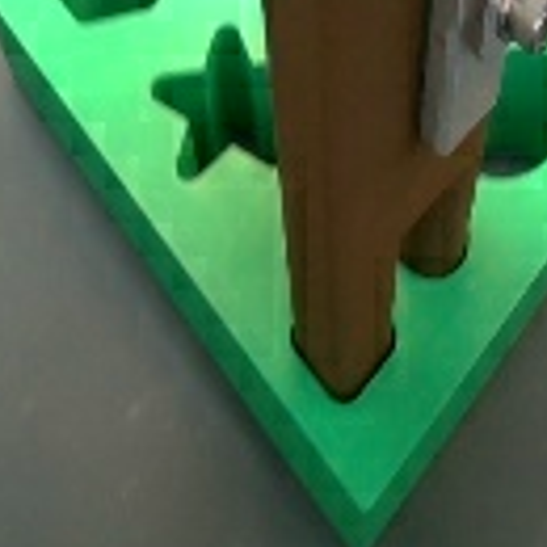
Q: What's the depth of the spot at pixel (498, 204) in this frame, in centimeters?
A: 21.7
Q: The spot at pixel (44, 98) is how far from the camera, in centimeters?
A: 28.2
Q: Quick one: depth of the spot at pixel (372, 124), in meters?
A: 0.136
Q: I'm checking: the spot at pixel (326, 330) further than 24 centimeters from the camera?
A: No.
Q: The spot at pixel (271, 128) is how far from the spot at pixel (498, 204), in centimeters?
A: 9.8
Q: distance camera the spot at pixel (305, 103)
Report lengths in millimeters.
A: 133
